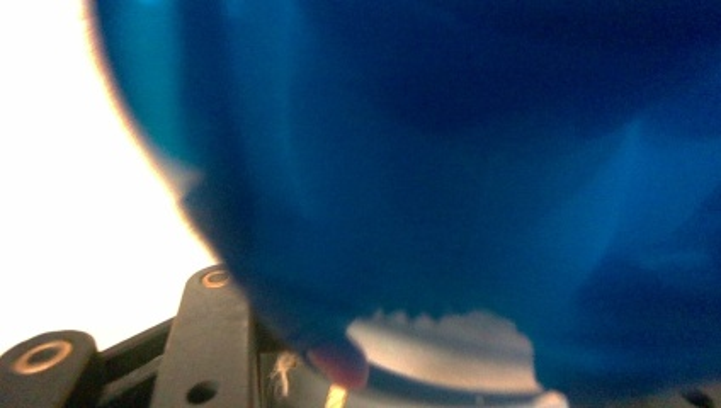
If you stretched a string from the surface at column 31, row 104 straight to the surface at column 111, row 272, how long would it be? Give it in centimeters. 11.3 centimeters.
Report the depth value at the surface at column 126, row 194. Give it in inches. 7.4 inches.
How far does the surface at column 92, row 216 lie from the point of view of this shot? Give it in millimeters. 185 millimeters.
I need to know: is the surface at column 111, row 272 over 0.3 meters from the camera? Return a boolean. False
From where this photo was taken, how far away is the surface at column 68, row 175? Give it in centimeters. 19.2 centimeters.
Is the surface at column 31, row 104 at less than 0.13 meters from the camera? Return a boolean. False
